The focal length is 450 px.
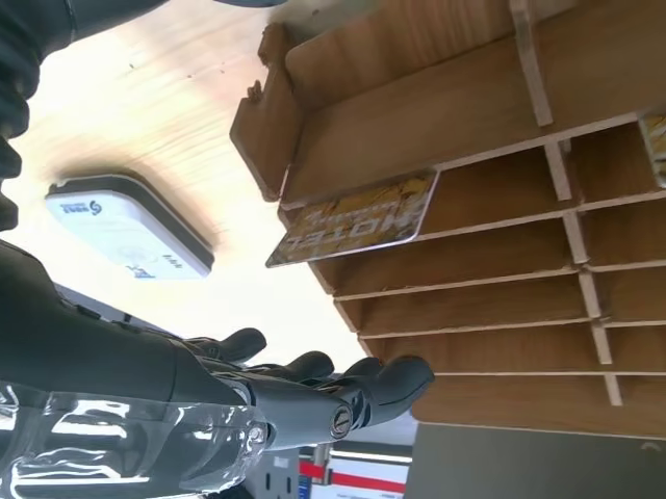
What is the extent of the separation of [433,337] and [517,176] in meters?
0.090

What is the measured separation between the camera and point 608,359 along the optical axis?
16.6cm

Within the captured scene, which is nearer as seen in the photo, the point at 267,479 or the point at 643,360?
the point at 643,360

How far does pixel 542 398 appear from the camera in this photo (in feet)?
0.646

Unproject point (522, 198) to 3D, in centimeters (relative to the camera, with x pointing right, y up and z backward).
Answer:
(6.0, 1.6, -14.4)

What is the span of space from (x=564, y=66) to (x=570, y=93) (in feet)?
0.039

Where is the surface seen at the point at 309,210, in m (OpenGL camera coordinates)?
(-0.009, 0.014, -0.163)

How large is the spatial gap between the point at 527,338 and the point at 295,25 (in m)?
0.163

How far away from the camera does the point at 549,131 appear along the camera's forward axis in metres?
0.123

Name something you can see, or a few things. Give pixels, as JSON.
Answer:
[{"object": "hotel key card", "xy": [356, 218]}]

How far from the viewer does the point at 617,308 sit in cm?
15.6

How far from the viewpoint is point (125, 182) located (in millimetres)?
291

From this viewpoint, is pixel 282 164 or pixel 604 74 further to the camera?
pixel 282 164

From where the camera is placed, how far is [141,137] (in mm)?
266

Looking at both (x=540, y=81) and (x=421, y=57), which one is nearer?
(x=540, y=81)

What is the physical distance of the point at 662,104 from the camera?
0.110m

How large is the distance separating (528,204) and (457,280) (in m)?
0.039

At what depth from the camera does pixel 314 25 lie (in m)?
0.185
